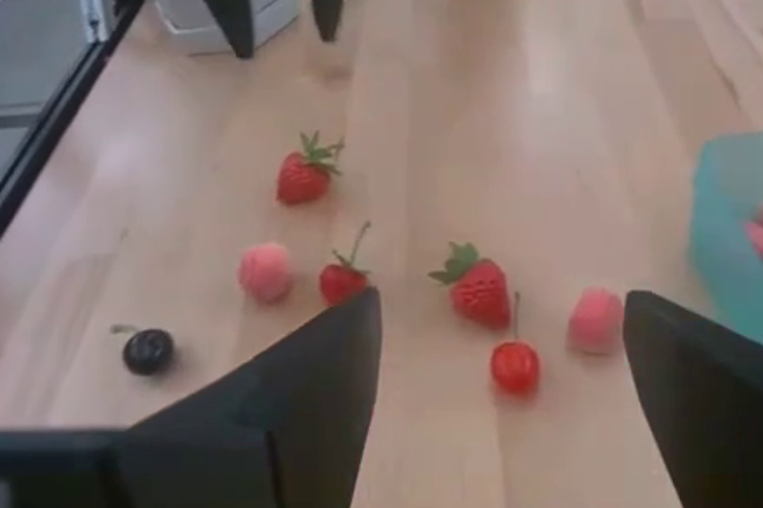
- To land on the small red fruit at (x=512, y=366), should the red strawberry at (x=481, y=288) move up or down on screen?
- Down
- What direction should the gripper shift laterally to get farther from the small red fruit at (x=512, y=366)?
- Left
